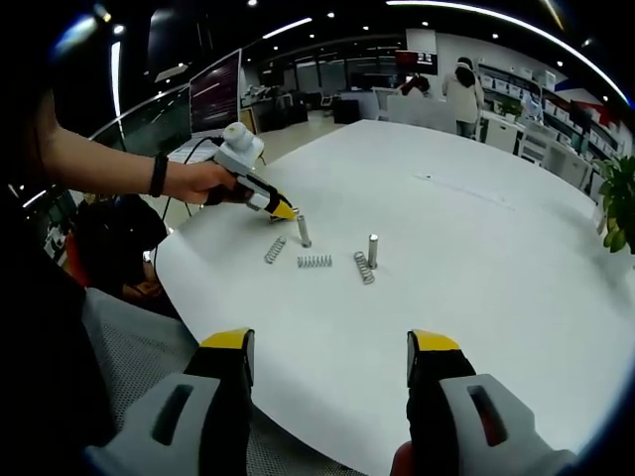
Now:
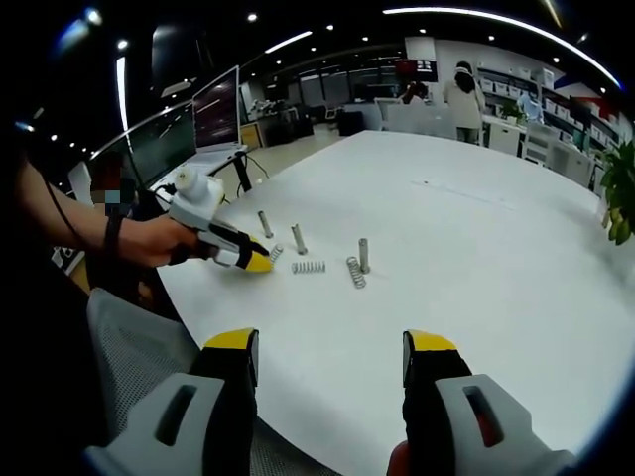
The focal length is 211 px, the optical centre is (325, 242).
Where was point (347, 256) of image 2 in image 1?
[354, 250]
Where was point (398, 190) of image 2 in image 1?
[401, 183]
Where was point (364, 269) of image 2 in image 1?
[372, 264]
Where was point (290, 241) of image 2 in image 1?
[294, 233]
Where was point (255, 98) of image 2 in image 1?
[250, 83]
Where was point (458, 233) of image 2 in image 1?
[462, 230]
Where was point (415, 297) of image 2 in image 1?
[422, 293]
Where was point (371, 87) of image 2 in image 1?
[368, 76]
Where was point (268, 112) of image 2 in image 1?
[262, 97]
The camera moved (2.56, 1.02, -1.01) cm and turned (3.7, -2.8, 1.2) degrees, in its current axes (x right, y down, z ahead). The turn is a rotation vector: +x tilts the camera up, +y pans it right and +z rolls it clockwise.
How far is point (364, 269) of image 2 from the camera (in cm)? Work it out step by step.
Match in image 1: (372, 264)
Lens distortion: small
Without the rotation = (372, 264) rotated by (-3.7, 2.8, -1.2) degrees = (384, 277)
Parallax in x = 384 - 364 = 20 px
Pixels from centre = 384 - 325 = 59 px
Depth = (focal length · move right - pixels from centre · move ahead) / parallax = (211 · 2.56 - 59 · (-1.01)) / 20 = (540.16 - (-59.59)) / 20 = 599.75 / 20 = 30.0 cm
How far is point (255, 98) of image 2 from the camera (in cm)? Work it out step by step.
Match in image 1: (250, 83)
Lens distortion: too large to triangulate
Estimated depth ≈ 444.0 cm
